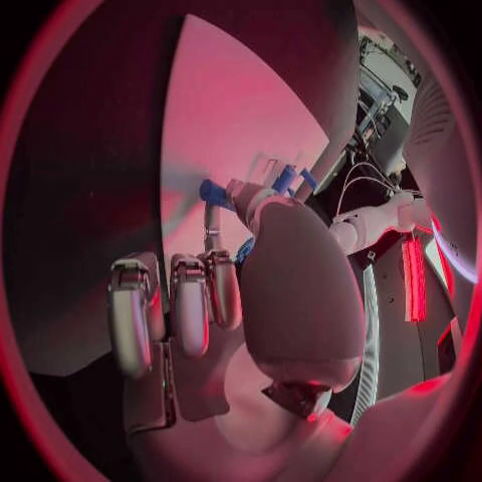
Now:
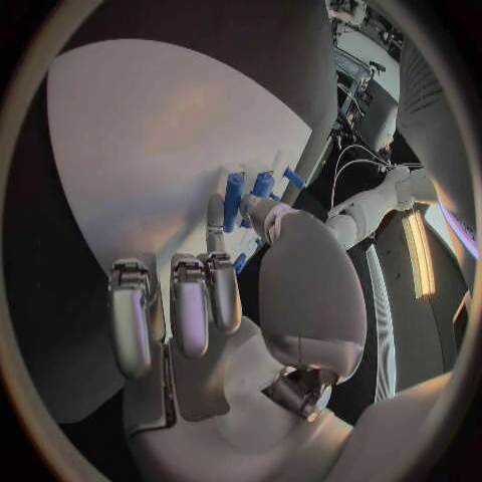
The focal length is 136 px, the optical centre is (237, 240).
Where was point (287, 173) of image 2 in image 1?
[304, 172]
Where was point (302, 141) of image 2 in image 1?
[320, 147]
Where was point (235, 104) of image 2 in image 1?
[281, 108]
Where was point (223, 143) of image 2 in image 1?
[267, 134]
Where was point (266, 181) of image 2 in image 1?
[291, 173]
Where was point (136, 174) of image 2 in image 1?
[211, 134]
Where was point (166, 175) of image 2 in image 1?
[228, 144]
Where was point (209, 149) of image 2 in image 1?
[258, 135]
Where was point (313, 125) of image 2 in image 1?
[331, 135]
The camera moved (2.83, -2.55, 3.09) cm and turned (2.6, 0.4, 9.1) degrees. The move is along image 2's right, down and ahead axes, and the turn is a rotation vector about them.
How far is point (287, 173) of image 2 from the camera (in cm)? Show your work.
In image 1: (304, 172)
Lens distortion: too large to triangulate
Estimated depth ≈ 23.2 cm
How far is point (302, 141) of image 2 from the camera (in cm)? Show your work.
In image 1: (320, 147)
Lens distortion: too large to triangulate
Estimated depth ≈ 24.3 cm
